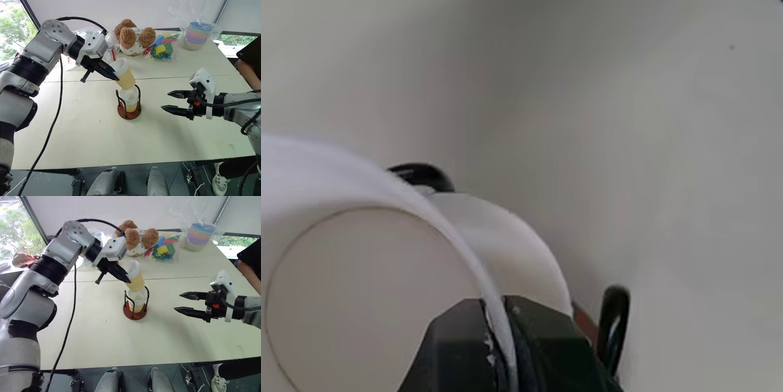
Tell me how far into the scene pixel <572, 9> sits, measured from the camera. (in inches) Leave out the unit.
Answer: 13.5
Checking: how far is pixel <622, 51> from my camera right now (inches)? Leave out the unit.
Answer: 13.1
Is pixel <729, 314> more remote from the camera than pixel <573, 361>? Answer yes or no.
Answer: Yes.
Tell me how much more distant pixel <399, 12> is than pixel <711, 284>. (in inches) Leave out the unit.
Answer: 2.6
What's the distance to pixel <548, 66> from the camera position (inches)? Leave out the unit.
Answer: 13.0
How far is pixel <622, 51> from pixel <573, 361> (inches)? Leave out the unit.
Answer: 10.8
